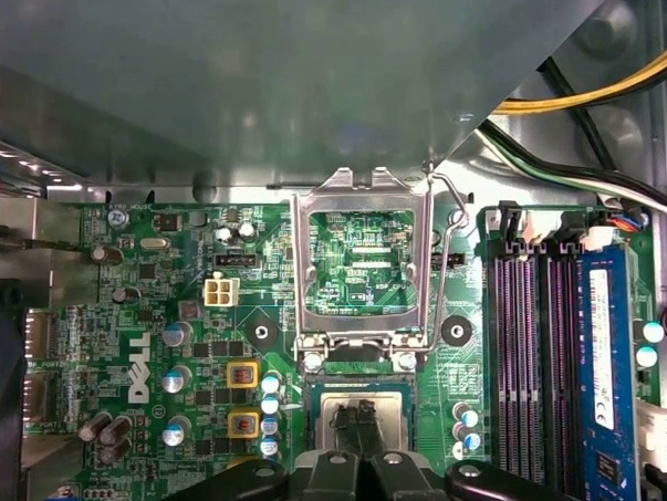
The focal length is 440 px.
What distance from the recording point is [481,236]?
0.174 metres

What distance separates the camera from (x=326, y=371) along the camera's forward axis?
167 mm

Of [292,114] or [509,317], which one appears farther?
[509,317]

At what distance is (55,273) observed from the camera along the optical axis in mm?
141

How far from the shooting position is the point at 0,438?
0.366ft

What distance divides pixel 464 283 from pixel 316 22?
0.127m

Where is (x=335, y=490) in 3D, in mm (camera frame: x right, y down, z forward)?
(0, 50, 89)

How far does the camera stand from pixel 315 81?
0.087m

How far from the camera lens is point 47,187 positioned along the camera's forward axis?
175mm

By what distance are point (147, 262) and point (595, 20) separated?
21.9 cm

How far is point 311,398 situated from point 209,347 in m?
0.043

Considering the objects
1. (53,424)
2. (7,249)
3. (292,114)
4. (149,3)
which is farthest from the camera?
(53,424)

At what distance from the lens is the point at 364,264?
17.1cm

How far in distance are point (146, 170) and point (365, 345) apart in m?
0.102

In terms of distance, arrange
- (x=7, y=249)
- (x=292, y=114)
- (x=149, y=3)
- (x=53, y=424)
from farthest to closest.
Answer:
(x=53, y=424) > (x=7, y=249) > (x=292, y=114) > (x=149, y=3)

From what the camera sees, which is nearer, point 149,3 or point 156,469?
point 149,3

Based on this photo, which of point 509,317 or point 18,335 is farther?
point 509,317

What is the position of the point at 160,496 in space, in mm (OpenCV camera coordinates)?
(-65, 93, 162)

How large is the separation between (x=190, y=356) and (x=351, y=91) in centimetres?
12.0

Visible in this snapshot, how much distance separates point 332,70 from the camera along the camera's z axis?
0.271 ft

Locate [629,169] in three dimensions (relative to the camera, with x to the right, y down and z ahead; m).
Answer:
(0.128, -0.035, 0.188)

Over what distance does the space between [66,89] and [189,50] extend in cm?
3.4

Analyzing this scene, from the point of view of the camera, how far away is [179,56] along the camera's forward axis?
7.8 cm
